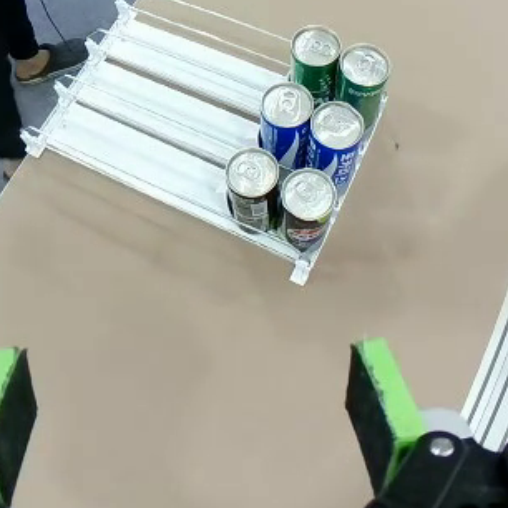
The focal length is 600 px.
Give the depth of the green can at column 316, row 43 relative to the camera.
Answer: Its depth is about 59.4 cm.
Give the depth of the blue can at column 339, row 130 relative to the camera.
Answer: Its depth is about 55.0 cm.
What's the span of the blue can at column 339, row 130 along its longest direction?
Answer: That's around 7.1 cm.
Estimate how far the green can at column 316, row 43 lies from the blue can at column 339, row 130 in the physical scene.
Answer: Roughly 10.2 cm in a straight line.
